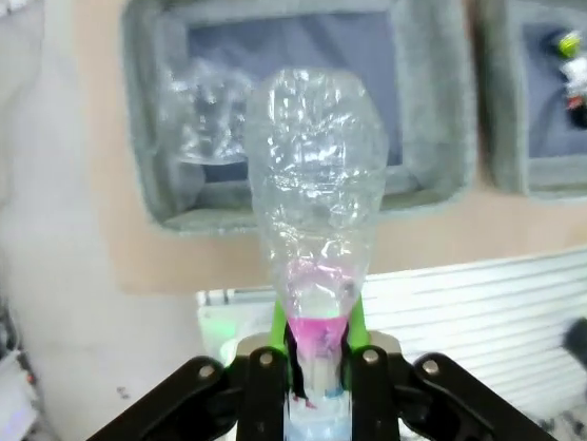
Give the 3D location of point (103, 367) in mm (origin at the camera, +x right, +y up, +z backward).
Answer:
(-882, -685, -1539)

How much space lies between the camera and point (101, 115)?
1.217ft

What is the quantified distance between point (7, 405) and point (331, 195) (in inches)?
86.77

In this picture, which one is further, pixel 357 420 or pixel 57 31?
pixel 57 31

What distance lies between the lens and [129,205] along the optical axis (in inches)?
15.67

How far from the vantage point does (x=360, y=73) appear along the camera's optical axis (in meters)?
0.353

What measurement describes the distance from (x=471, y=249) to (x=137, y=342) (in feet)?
4.817

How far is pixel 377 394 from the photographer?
9.1cm

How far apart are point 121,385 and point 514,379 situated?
5.341ft

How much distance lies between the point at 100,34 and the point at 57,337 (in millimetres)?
1644

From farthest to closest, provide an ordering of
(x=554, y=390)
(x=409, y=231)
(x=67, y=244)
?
(x=67, y=244), (x=554, y=390), (x=409, y=231)

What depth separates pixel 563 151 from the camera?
371mm

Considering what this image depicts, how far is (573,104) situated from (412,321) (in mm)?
411

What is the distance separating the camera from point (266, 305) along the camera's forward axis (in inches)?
22.76

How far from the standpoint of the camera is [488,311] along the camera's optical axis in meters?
0.594

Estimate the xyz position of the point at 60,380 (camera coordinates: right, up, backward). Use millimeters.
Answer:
(-1190, -819, -1582)

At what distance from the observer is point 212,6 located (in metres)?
0.326

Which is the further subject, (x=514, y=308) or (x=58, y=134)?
(x=58, y=134)

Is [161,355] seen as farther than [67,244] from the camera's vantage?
Yes

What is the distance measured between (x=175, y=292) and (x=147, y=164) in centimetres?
17.1

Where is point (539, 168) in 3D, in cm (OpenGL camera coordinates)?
(28.4, 5.9, -37.6)

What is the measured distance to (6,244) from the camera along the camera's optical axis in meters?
1.373

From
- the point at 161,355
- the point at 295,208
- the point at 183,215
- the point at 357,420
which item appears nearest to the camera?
the point at 357,420
